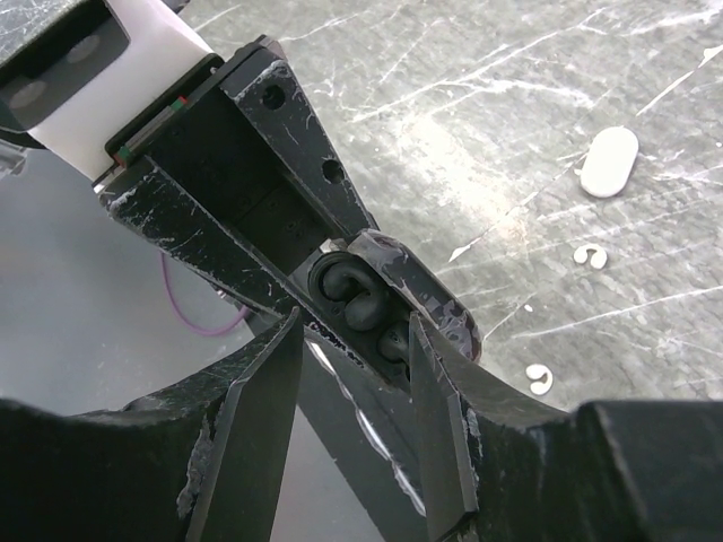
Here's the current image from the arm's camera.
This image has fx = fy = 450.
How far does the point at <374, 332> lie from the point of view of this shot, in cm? 16.5 centimetres.
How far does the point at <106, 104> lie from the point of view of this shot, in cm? 13.6 centimetres.
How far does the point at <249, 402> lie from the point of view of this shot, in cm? 8.7 centimetres.
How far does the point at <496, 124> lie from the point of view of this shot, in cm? 46.3 centimetres.
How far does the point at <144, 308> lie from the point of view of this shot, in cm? 55.3 centimetres.
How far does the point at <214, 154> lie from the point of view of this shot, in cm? 15.4 centimetres.
